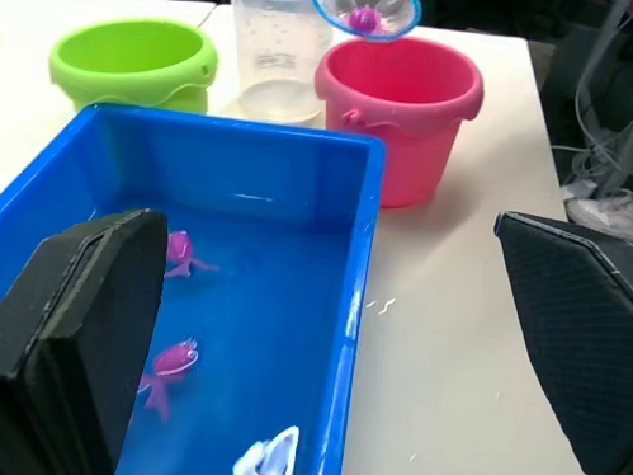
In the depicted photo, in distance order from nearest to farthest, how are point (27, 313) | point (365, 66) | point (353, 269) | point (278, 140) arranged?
1. point (27, 313)
2. point (353, 269)
3. point (278, 140)
4. point (365, 66)

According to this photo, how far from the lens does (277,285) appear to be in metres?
0.29

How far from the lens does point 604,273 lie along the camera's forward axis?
67mm

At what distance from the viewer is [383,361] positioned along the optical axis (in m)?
0.27

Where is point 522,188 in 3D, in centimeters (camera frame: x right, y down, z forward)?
(16.5, -3.9, 40.4)

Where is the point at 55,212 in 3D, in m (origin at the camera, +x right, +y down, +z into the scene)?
(-0.151, -0.014, 0.282)

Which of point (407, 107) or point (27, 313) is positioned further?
point (407, 107)

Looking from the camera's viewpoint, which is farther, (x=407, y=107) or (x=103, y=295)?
(x=407, y=107)

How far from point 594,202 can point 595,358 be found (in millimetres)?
1537

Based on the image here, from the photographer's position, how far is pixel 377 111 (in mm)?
306

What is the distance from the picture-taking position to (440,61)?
0.37 m

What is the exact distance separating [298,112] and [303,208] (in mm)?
158

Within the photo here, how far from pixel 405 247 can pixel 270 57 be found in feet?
0.65

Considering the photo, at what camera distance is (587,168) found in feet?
4.84

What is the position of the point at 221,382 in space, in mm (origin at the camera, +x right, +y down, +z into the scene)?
(-47, 72, 243)

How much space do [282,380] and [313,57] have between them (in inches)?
11.14

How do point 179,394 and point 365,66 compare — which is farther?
point 365,66

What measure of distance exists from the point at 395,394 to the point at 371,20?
240 millimetres

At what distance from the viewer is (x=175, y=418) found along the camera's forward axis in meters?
0.23

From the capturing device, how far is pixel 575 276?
0.07 m

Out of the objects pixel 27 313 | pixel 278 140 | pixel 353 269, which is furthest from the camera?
pixel 278 140

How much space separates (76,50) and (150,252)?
338 millimetres

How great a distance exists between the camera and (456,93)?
1.187 ft
